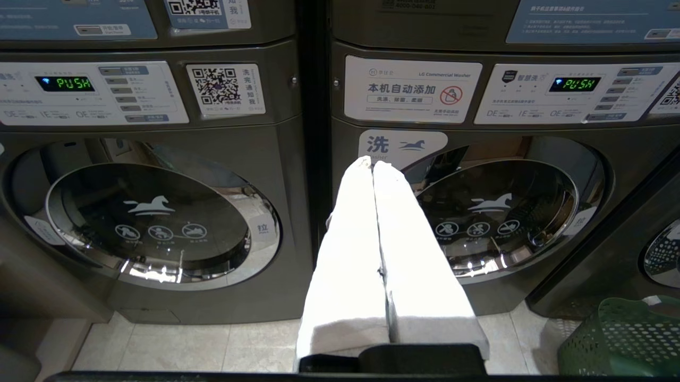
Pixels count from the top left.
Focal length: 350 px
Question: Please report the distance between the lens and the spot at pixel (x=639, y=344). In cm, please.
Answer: The spot at pixel (x=639, y=344) sits about 109.6 centimetres away.

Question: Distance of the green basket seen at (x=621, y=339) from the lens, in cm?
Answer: I'd estimate 110.6 centimetres.

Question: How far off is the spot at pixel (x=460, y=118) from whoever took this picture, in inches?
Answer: 22.1 inches from the camera.

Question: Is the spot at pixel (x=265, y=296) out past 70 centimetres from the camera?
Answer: Yes.

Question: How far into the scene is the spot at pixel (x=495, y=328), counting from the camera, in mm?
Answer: That's 1223 millimetres.

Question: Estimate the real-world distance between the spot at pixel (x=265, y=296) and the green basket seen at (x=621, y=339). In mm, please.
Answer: Around 1138 millimetres, point to point.

